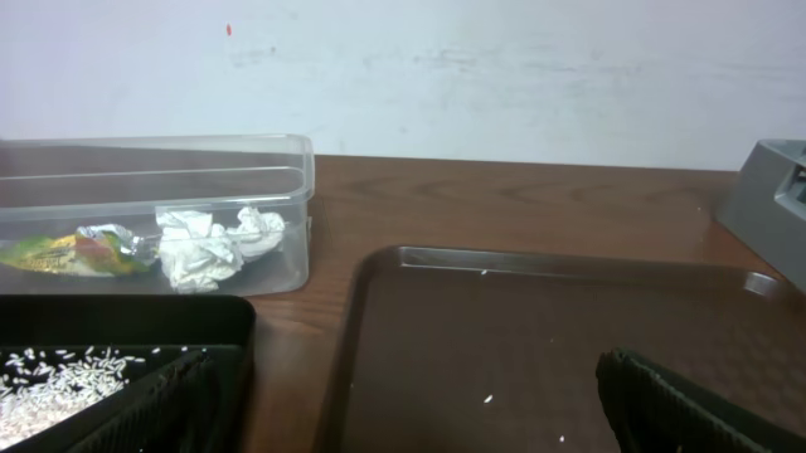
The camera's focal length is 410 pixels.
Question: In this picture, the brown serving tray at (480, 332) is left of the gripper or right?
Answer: right

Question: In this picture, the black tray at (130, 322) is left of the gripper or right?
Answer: left

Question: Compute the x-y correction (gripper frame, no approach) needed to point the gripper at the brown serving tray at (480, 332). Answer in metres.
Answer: right by 0.06 metres; down by 0.14 metres

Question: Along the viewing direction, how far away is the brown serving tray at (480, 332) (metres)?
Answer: approx. 0.32 metres

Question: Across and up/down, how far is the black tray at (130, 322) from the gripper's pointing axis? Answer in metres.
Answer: left by 0.20 metres; down by 0.12 metres

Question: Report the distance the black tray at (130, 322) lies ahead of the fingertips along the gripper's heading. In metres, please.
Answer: approx. 0.16 metres

